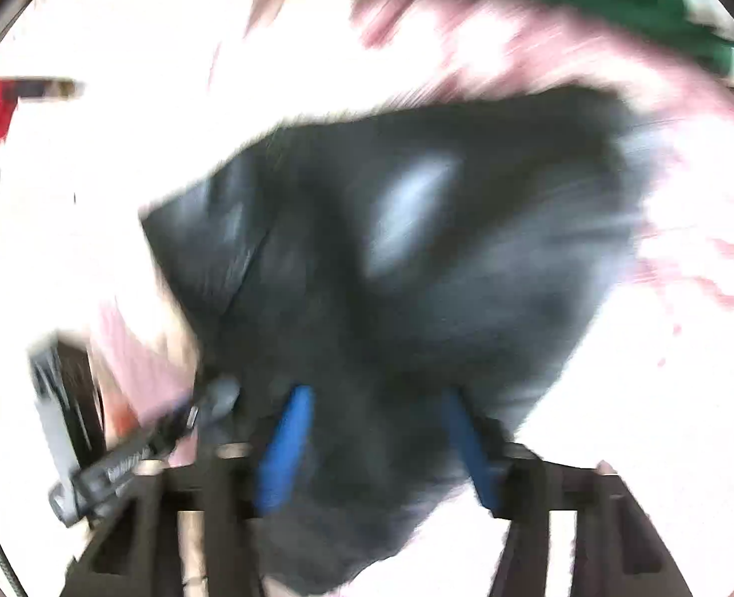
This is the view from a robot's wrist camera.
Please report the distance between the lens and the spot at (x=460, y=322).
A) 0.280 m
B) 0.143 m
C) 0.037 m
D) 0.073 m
B
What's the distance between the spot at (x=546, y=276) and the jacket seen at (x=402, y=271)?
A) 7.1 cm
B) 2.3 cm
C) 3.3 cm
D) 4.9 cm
A
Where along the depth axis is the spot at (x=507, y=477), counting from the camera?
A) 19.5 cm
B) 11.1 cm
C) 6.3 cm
C
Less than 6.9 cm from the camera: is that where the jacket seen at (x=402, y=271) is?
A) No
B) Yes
A
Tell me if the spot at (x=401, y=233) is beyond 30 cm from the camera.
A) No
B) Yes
A
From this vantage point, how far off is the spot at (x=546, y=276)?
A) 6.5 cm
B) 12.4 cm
B
